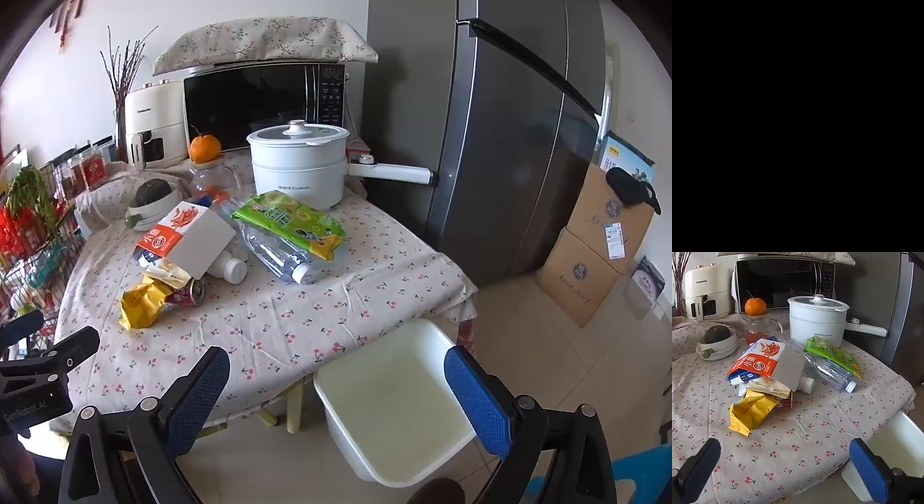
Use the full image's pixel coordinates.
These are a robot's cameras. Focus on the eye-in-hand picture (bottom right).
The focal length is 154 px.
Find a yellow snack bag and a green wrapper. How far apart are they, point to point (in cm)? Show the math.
Yellow snack bag: at (751, 411), depth ≈ 30.5 cm
Green wrapper: at (830, 353), depth ≈ 38.5 cm
Gap in the image plane ≈ 24.0 cm
Depth gap = 38.5 - 30.5 = 8.0 cm
Distance = √(gap in the image plane² + depth gap²) = √(24.0² + 8.0²) = 25.3 cm
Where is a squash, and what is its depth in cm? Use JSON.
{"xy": [717, 334], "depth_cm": 47.6}
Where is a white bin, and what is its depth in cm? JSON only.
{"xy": [895, 451], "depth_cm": 43.5}
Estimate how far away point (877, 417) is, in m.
0.324
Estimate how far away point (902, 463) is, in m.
0.402
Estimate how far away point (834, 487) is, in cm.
48.0
